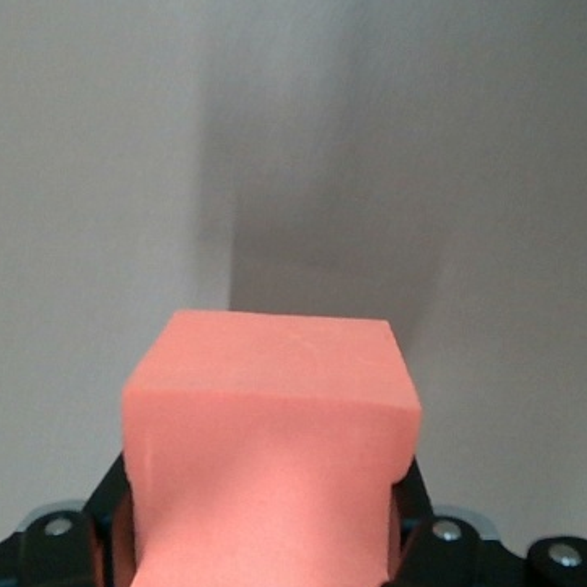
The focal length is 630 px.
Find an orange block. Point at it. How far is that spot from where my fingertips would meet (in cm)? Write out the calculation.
Where the fingertips would meet: pixel (268, 490), depth ≈ 16.4 cm
Orange block: pixel (273, 425), depth ≈ 12.9 cm
Ahead = object depth − fingertip depth = 12.9 − 16.4 = -3.5 cm
Right of the fingertips ≈ 0.3 cm
Down from the fingertips ≈ -2.7 cm
Straight-line distance = √(ahead² + right² + down²) = √((-3.5)² + 0.3² + (-2.7)²) = 4.4 cm
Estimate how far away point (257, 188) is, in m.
0.228
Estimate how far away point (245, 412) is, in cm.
12.8
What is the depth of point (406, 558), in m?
0.106
